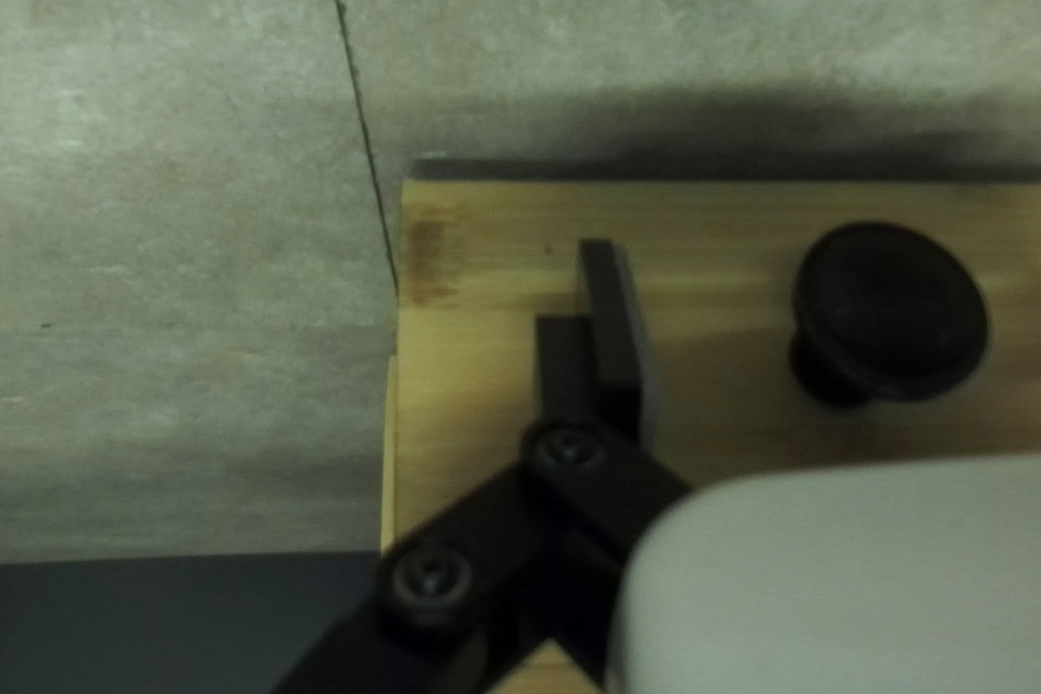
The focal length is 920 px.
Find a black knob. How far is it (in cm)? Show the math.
Pixel: (891, 310)
Edges: (794, 314), (987, 314)
Apparent size = 987 − 794 = 193 px
Actual size ≈ 3.3 cm
Distance = focal length × actual size ÷ apparent size = 920 × 3.3 ÷ 193 = 15.7 cm
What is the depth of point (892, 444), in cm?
16.0
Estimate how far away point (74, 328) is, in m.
0.247
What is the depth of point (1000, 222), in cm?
18.4
